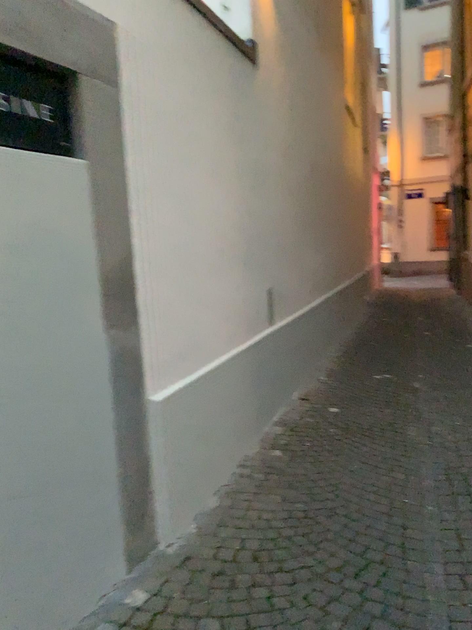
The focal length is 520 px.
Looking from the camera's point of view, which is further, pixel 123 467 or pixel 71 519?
pixel 123 467

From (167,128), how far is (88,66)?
0.60m

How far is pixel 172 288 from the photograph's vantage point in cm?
246

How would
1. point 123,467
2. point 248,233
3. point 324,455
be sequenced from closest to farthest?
point 123,467
point 324,455
point 248,233

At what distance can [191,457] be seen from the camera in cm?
258

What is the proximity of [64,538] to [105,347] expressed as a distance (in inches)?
26.6

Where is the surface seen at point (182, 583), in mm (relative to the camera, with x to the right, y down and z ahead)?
(-201, 1041, 1973)

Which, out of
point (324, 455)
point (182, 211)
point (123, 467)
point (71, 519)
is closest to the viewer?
point (71, 519)

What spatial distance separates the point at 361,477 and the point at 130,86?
2.29 meters

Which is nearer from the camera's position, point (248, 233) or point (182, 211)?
point (182, 211)

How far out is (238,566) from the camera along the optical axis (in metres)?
2.08

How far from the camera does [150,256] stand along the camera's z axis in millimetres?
2258

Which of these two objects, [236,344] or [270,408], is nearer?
[236,344]

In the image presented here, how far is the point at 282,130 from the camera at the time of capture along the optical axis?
14.7ft

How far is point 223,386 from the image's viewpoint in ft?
9.91

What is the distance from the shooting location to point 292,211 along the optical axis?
482 centimetres

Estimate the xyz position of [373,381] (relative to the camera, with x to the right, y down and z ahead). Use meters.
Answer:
(1.27, 0.67, 4.78)

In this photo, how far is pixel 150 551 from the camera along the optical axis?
216 centimetres

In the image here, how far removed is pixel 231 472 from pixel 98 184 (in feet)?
5.86

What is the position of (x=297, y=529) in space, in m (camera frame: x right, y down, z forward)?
(0.28, 1.00, 2.35)

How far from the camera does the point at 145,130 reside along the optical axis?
7.30ft

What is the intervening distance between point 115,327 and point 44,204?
1.86ft

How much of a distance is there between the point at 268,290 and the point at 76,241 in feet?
7.86
